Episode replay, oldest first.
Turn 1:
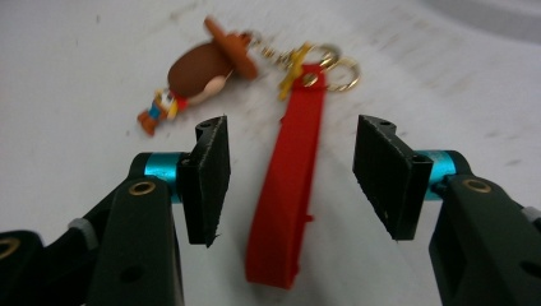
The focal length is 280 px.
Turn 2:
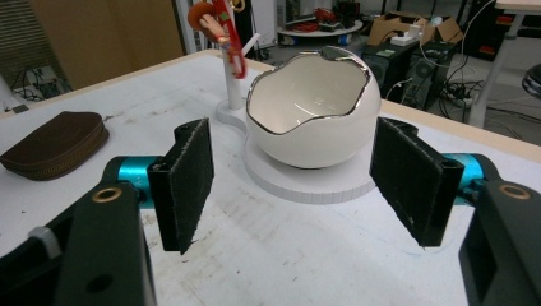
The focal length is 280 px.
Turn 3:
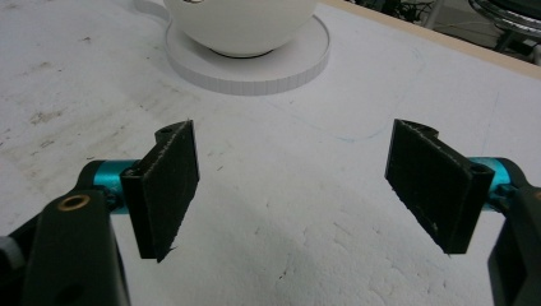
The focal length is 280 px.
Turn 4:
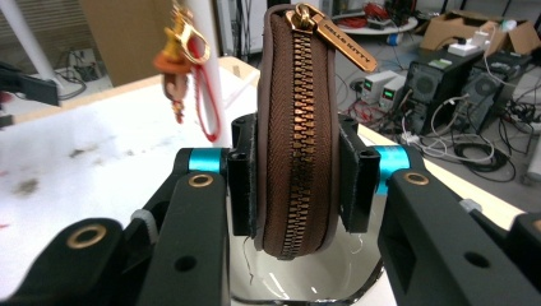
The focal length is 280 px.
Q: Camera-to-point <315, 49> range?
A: Approx. 102 mm.
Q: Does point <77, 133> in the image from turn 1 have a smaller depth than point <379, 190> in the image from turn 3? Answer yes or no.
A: Yes.
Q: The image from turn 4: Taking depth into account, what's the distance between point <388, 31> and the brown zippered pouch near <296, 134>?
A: Approx. 2912 mm.
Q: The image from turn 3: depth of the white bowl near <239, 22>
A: Approx. 200 mm.
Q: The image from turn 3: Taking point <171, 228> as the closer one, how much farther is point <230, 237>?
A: Approx. 74 mm.
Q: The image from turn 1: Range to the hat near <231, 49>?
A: Approx. 137 mm.
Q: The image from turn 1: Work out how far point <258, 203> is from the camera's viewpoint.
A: Approx. 112 mm.
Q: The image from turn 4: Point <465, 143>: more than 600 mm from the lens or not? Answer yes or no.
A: Yes.
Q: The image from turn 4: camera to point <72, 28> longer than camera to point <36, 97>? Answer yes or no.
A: Yes.
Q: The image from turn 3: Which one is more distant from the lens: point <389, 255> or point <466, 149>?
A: Point <466, 149>.
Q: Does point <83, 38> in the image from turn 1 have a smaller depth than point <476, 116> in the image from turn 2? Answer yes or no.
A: Yes.
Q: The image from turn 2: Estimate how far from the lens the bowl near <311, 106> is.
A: Approx. 322 mm.
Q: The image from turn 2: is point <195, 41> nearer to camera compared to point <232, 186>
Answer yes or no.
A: No.
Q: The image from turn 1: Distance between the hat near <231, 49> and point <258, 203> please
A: Approx. 77 mm.
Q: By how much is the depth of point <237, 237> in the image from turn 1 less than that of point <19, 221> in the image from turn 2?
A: 155 mm.
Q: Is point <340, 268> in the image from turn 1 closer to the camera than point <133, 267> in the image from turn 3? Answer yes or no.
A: Yes.
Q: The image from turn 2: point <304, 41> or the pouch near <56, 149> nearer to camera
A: The pouch near <56, 149>.
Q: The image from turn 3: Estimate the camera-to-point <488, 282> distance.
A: Approx. 151 mm.
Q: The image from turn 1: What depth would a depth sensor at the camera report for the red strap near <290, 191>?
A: Approx. 112 mm.
